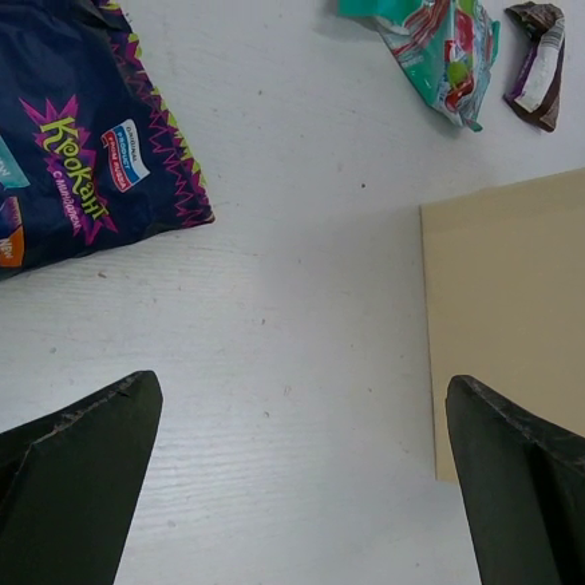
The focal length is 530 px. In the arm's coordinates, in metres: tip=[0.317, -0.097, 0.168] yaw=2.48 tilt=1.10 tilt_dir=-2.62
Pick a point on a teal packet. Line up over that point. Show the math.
Teal packet: pixel (443, 40)
Going straight down, the gripper lands at: (135, 377)
Gap right in the image ≈ 0.184 m
Gap up in the image ≈ 0.229 m
Image right, in the arm's axes = (cos(yaw), sin(yaw)) = (cos(2.48), sin(2.48)) = (-0.789, 0.614)
Image up, in the arm's axes = (-sin(yaw), cos(yaw)) = (-0.614, -0.789)
Move = gap right × image right + gap up × image up = 0.184 × (-0.789, 0.614) + 0.229 × (-0.614, -0.789) = (-0.286, -0.068) m
Goal = tip + move = (0.317, -0.097) + (-0.286, -0.068) = (0.031, -0.165) m
Length of the move = √((-0.286)² + (-0.068)²) = 0.294 m
Lined up already (within 0.02 m)? 0.294 ≥ 0.02, so no
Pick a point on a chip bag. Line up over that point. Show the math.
Chip bag: pixel (44, 153)
Going straight down, the gripper lands at: (135, 377)
Gap right in the image ≈ -0.054 m
Gap up in the image ≈ 0.090 m
Image right, in the arm's axes = (cos(yaw), sin(yaw)) = (cos(2.48), sin(2.48)) = (-0.789, 0.614)
Image up, in the arm's axes = (-sin(yaw), cos(yaw)) = (-0.614, -0.789)
Move = gap right × image right + gap up × image up = -0.054 × (-0.789, 0.614) + 0.090 × (-0.614, -0.789) = (-0.013, -0.104) m
Goal = tip + move = (0.317, -0.097) + (-0.013, -0.104) = (0.304, -0.201) m
Length of the move = √((-0.013)² + (-0.104)²) = 0.105 m
Lined up already (within 0.02 m)? 0.105 ≥ 0.02, so no
